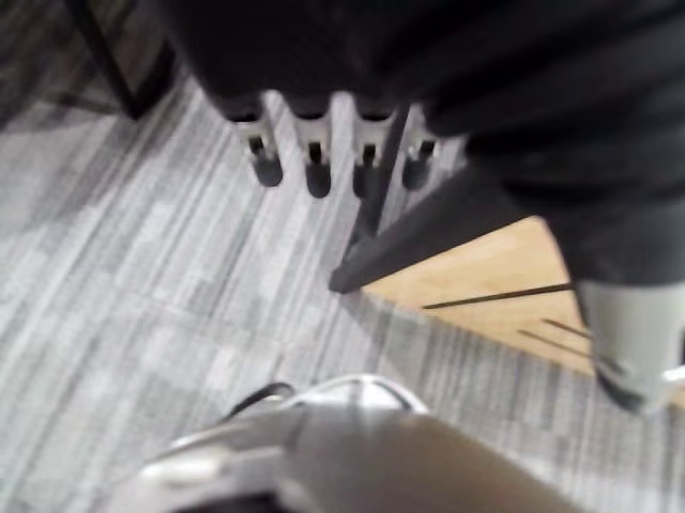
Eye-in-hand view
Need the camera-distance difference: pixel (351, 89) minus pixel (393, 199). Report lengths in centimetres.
-56.2cm
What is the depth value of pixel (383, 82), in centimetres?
6.6cm
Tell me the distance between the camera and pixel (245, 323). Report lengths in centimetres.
52.7cm
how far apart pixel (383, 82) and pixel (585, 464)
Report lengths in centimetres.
81.8cm
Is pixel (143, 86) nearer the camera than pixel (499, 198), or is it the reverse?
pixel (499, 198)
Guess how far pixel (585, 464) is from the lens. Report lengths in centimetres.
61.6cm
